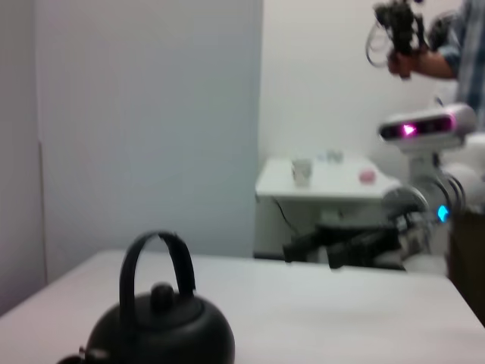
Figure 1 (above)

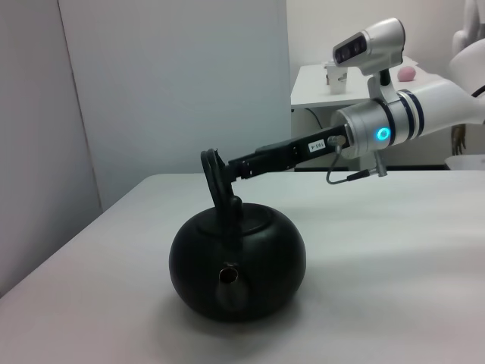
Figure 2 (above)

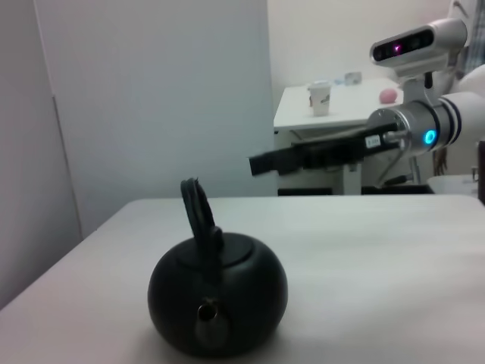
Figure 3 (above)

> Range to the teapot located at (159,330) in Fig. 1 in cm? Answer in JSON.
{"estimate_cm": 38.1}
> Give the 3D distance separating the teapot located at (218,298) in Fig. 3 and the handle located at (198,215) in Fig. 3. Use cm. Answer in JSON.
{"estimate_cm": 7.7}
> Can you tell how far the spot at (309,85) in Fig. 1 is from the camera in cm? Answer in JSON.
{"estimate_cm": 266.1}
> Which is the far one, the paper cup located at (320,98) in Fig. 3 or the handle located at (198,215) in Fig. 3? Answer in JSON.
{"estimate": "paper cup"}
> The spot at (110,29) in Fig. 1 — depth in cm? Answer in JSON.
{"estimate_cm": 76.8}
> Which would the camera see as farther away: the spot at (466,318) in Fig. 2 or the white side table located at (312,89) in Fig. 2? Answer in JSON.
{"estimate": "white side table located at (312,89) in Fig. 2"}
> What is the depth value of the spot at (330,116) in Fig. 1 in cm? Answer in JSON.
{"estimate_cm": 267.7}
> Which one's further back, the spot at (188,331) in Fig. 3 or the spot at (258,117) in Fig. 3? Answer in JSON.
{"estimate": "spot at (258,117) in Fig. 3"}
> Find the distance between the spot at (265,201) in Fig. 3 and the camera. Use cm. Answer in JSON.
{"estimate_cm": 79.3}
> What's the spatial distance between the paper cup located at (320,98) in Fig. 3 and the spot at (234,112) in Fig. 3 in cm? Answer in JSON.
{"estimate_cm": 102.4}
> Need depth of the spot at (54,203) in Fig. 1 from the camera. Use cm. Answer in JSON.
{"estimate_cm": 83.3}
